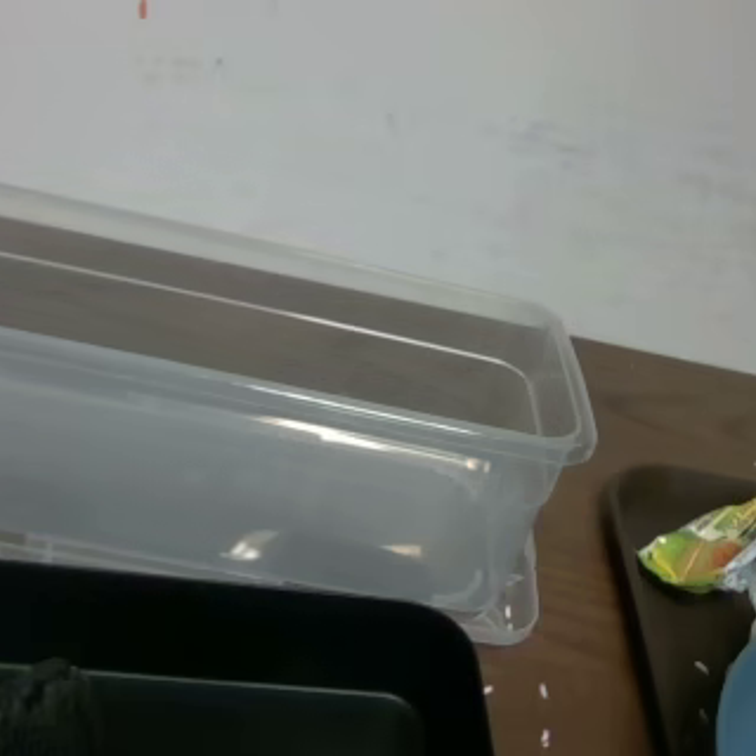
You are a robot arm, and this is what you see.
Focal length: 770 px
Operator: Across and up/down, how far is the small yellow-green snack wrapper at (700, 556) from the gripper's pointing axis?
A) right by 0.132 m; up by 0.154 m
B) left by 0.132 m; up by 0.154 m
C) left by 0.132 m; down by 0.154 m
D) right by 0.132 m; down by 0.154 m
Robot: D) right by 0.132 m; down by 0.154 m
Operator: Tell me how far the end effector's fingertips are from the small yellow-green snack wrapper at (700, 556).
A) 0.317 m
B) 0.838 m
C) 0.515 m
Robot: A) 0.317 m
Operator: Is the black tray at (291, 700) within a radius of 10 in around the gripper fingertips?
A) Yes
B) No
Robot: A) Yes
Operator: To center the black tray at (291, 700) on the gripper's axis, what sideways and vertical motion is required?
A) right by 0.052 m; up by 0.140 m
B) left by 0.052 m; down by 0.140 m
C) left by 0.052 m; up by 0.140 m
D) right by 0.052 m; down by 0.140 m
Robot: B) left by 0.052 m; down by 0.140 m
